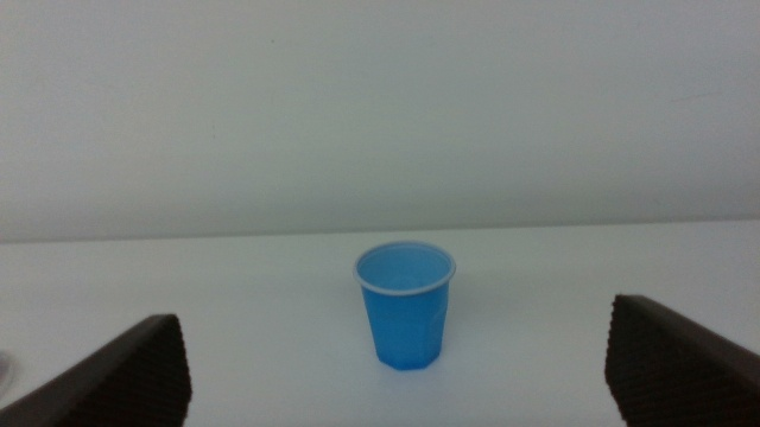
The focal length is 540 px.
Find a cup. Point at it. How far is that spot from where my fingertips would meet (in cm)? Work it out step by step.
Where the fingertips would meet: pixel (405, 360), depth ≈ 11.9 cm
Cup: pixel (404, 304), depth ≈ 34.3 cm
Ahead = object depth - fingertip depth = 34.3 - 11.9 = 22.4 cm
Right of the fingertips ≈ 1.3 cm
Down from the fingertips ≈ 2.4 cm
Straight-line distance = √(ahead² + right² + down²) = √(22.4² + 1.3² + 2.4²) = 22.6 cm
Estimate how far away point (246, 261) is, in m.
0.54
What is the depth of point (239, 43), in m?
0.58
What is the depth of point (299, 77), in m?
0.59
